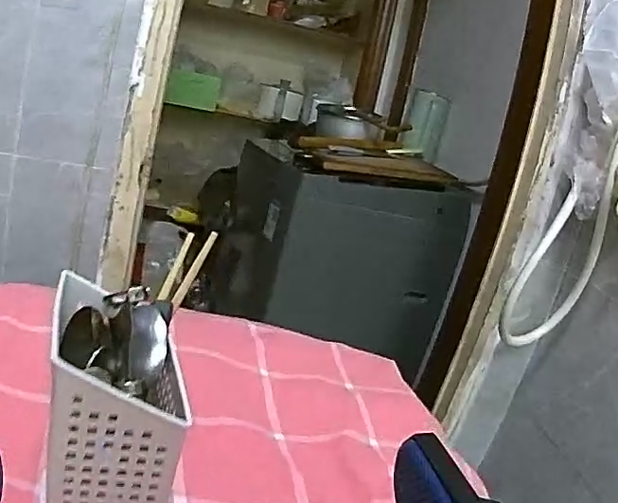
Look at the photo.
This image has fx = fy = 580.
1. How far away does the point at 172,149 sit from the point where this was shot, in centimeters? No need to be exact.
209
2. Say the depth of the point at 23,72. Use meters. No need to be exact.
0.73
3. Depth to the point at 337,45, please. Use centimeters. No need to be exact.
214
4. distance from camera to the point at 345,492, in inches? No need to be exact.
18
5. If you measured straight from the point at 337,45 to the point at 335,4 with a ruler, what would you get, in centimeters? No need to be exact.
16
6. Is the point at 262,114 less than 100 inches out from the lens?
yes
